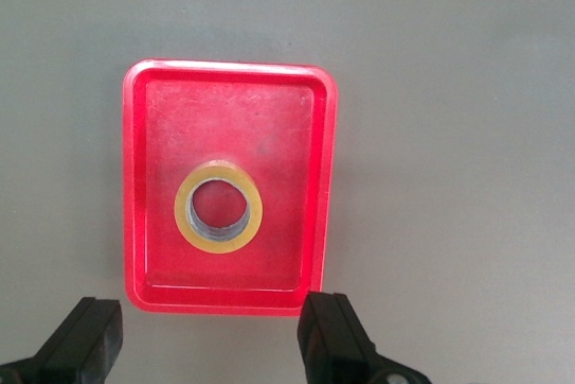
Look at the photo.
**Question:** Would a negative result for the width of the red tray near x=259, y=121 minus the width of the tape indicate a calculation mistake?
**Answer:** yes

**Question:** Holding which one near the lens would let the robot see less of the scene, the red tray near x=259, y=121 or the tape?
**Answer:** the red tray

